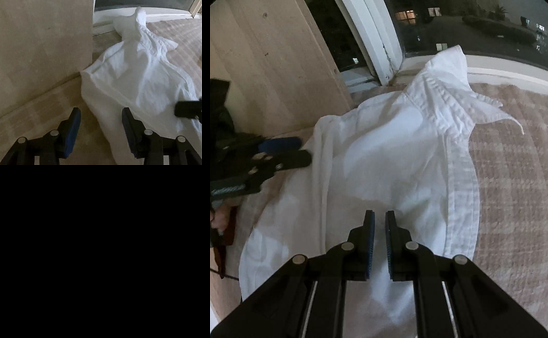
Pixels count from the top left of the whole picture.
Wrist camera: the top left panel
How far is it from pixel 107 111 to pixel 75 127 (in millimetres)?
46

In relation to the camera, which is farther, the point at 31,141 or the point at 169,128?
the point at 169,128

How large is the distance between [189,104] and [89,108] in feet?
0.450

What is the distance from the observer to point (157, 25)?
0.260m

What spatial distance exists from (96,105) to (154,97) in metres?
0.080

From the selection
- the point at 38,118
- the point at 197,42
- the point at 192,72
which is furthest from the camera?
the point at 197,42

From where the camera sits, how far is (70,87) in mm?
146

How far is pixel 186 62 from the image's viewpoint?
208 millimetres

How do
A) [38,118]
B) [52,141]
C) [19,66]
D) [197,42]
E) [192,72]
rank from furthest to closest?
[197,42] → [192,72] → [38,118] → [19,66] → [52,141]

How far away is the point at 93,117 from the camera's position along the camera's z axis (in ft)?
0.435

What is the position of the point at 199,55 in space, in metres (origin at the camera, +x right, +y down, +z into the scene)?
(0.292, -0.075, 0.239)

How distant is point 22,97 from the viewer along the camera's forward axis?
0.391 feet

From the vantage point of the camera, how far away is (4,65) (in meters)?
0.078

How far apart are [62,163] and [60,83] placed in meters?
0.100

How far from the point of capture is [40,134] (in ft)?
0.364

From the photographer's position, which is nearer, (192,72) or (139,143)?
(139,143)

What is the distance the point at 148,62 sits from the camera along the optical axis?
159 mm

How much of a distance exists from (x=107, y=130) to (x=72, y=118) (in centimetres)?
4.5

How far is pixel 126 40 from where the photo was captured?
0.177 m

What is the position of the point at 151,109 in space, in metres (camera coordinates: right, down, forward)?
(0.065, 0.036, 0.136)

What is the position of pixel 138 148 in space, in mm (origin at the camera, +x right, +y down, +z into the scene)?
(25, 45, 66)

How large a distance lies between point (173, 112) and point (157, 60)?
86 mm

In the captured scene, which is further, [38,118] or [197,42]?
[197,42]
